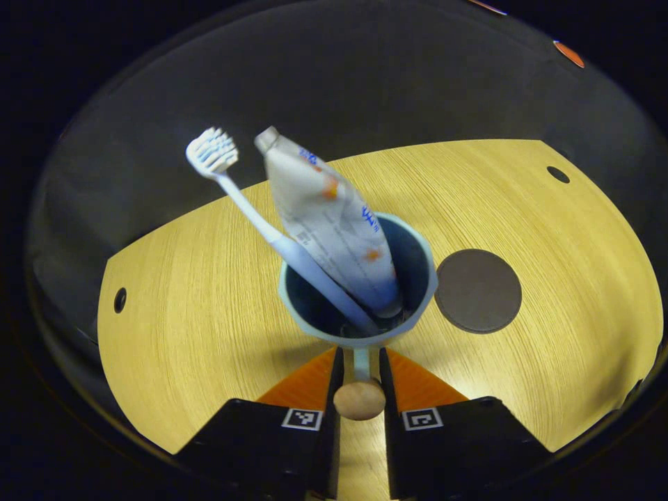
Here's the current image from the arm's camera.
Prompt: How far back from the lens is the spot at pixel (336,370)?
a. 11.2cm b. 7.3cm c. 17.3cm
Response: a

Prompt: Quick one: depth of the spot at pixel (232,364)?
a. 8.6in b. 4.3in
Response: a

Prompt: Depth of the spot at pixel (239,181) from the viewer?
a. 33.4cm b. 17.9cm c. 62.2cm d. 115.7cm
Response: a

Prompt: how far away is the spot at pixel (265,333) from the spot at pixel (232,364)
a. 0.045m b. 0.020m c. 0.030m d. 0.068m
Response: d

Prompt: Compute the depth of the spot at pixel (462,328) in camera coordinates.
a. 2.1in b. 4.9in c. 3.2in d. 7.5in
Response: d

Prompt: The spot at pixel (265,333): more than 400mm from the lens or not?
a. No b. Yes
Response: a

